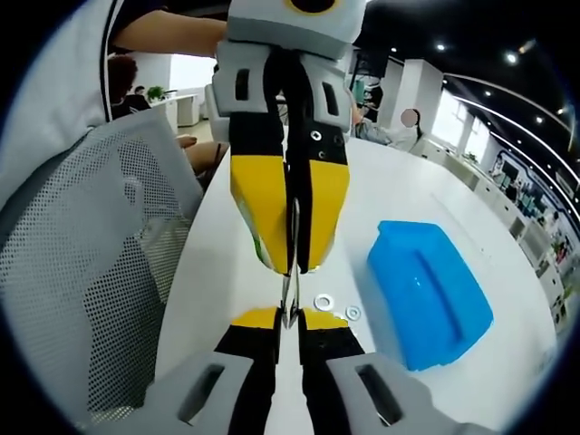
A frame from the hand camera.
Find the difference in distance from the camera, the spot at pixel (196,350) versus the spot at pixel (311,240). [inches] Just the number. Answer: 1.5
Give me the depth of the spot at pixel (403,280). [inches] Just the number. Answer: 6.0
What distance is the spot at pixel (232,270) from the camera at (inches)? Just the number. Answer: 7.2
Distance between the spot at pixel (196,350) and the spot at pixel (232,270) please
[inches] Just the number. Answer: 3.5
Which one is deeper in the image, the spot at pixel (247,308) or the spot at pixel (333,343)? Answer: spot at pixel (247,308)
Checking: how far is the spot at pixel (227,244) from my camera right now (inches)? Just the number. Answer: 8.3
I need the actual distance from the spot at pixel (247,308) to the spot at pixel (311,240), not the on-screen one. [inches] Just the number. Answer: 4.6
